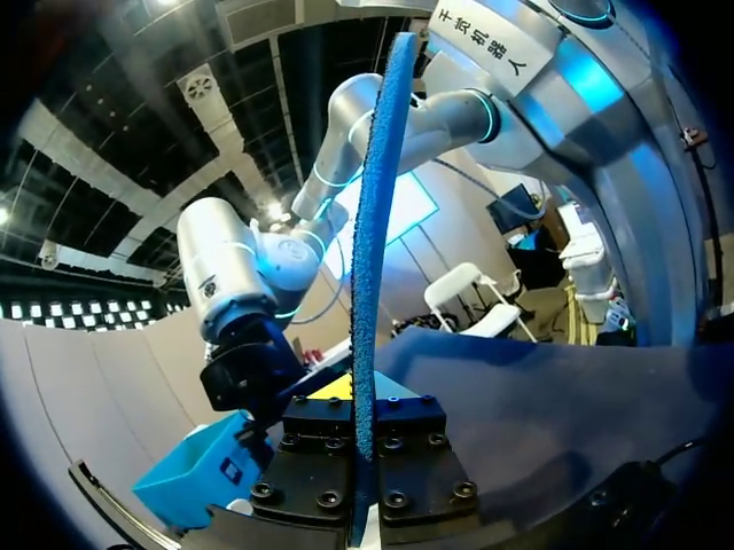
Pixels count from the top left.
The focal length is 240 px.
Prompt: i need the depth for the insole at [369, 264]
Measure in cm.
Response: 6.5 centimeters

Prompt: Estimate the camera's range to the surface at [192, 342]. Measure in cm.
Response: 207.1 centimeters

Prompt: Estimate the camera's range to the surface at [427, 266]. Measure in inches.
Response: 87.3 inches

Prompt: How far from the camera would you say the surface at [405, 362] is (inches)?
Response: 26.6 inches

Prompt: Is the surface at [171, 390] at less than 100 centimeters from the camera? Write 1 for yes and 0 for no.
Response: 0

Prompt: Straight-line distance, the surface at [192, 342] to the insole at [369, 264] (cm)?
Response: 282.0 centimeters

